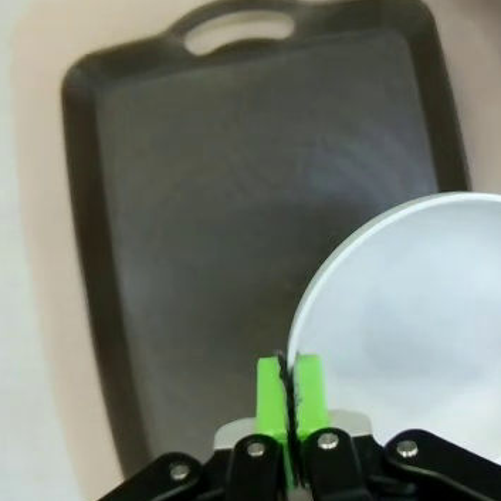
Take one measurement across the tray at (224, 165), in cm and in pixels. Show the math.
Real size ≈ 28.6 cm
Opposite edges: (80, 256), (468, 175)
Apparent size = √((468 - 80)² + (256 - 175)²) = 396 px
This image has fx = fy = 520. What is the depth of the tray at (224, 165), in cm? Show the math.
Distance from the camera = focal length × real size / apparent size = 520 × 28.6 / 396 = 37.6 cm
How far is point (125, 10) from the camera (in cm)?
40.2
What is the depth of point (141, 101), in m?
0.391
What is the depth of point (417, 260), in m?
0.154
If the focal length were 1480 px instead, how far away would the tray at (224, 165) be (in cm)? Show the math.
Distance from the camera = focal length × real size / apparent size = 1480 × 28.6 / 396 = 106.9 cm
